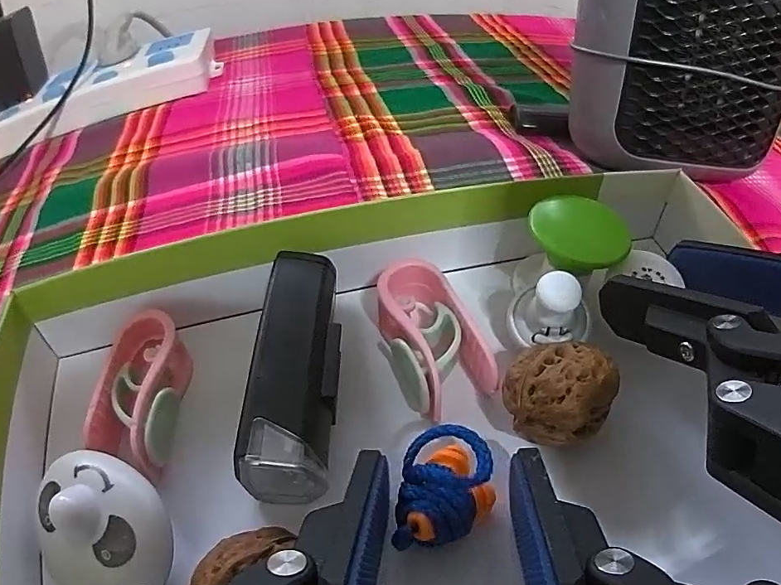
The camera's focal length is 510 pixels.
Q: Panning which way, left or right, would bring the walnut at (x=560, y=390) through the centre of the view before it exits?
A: right
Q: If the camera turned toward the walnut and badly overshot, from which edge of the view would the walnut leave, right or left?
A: left
